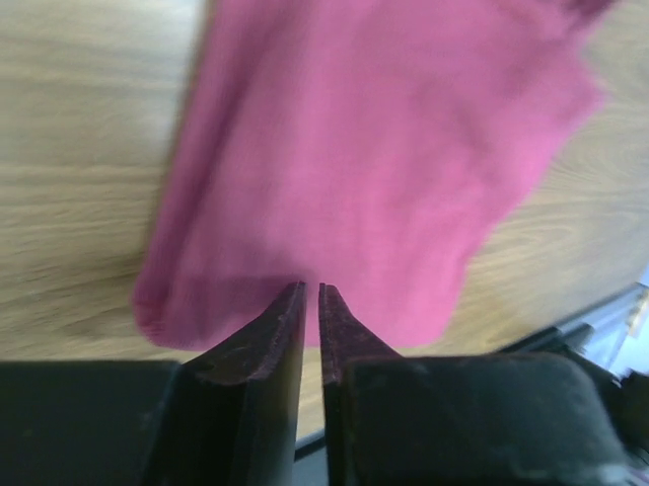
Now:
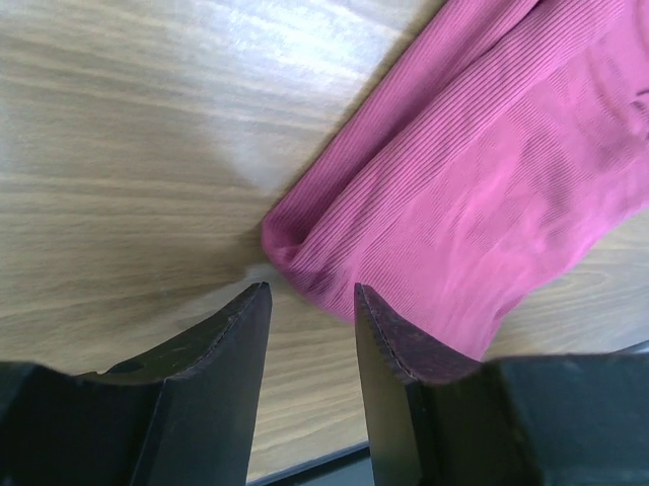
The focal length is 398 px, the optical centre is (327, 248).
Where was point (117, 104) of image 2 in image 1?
out of view
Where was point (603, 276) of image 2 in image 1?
[566, 231]
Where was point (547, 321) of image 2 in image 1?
[510, 282]
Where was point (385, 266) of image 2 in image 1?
[305, 241]
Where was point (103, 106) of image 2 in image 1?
out of view
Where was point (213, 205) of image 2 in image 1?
[77, 190]
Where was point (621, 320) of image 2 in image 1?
[590, 273]
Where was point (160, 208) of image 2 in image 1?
[5, 198]
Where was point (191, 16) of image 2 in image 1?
out of view
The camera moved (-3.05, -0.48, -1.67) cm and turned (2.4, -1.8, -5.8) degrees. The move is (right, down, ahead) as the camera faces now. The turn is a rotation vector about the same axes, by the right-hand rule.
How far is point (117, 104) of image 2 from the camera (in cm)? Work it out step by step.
Match in image 1: out of view, so can't triangulate
Estimated depth ≈ 11.2 cm
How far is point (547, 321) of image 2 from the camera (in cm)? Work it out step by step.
Match in image 1: (510, 282)
Lens distortion: small
Corrected for the turn = (510, 282) rotated by (-2.4, 1.8, 5.8) degrees = (521, 319)
Shift in x = 521 - 547 = -26 px
Pixels from centre = 521 - 327 = 194 px
Depth = (focal length * move right - pixels from centre * move ahead) / shift = (398 * (-3.05) - 194 * (-1.67)) / (-26) = (-1213.9 - (-323.98)) / (-26) = -889.92 / (-26) = 34.2 cm
